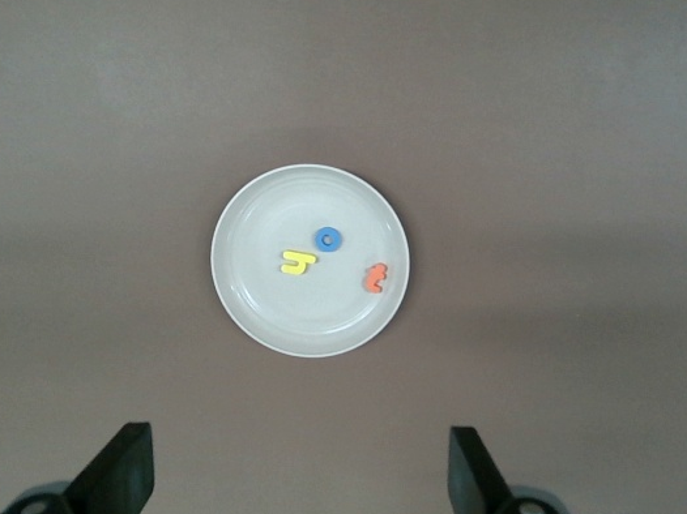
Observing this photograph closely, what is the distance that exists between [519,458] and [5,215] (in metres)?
0.627

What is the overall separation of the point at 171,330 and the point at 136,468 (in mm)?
444

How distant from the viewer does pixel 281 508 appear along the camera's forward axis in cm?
60.4

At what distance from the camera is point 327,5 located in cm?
47.3

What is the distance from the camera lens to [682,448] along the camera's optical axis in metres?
0.551

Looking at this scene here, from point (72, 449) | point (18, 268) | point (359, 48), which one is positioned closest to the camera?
point (359, 48)

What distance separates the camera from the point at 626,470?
56.1 cm

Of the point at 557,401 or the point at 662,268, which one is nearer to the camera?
the point at 662,268

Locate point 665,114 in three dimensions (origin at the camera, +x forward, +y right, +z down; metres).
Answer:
(0.475, 0.304, -0.135)

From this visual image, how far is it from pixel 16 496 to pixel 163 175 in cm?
45.9

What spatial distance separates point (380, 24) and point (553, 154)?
0.208m

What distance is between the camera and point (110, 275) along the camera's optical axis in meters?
0.550

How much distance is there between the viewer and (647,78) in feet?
1.539

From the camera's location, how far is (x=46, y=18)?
49.3 cm

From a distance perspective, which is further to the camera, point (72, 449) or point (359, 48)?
point (72, 449)

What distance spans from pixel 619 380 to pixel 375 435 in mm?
270

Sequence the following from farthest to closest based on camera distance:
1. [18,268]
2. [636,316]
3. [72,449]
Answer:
[72,449]
[18,268]
[636,316]

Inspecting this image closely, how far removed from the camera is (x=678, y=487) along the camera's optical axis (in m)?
0.561

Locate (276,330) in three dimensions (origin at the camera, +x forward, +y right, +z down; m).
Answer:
(0.540, -0.072, 0.078)

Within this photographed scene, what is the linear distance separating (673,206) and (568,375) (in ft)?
0.655

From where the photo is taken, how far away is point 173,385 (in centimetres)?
57.6

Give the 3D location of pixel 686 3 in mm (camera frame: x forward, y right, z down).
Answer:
(452, 309, -229)

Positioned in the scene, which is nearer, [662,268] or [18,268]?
[662,268]
